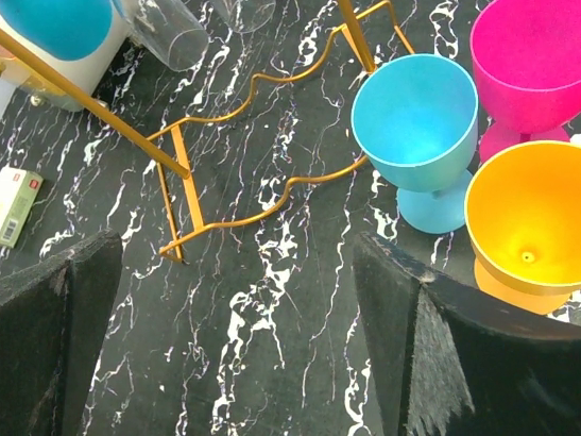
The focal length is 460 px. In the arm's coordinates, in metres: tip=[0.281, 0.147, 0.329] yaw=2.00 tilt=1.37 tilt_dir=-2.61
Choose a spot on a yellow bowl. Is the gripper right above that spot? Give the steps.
Yellow bowl: at (553, 210)
Going straight down, the gripper lands at: (405, 350)
Gap right in the picture ≈ 0.126 m
Gap up in the picture ≈ 0.071 m
Picture right, in the arm's axes = (cos(yaw), sin(yaw)) = (cos(2.00), sin(2.00)) = (-0.416, 0.909)
Picture up, in the arm's axes = (-sin(yaw), cos(yaw)) = (-0.909, -0.416)
Move = gap right · picture right + gap up · picture up = 0.126 · (-0.416, 0.909) + 0.071 · (-0.909, -0.416) = (-0.117, 0.085) m
Target = tip + move = (0.281, 0.147) + (-0.117, 0.085) = (0.164, 0.232) m
Length of the move = √((-0.117)² + 0.085²) = 0.145 m
Lined up (within 0.02 m)? 0.145 ≥ 0.02, so no
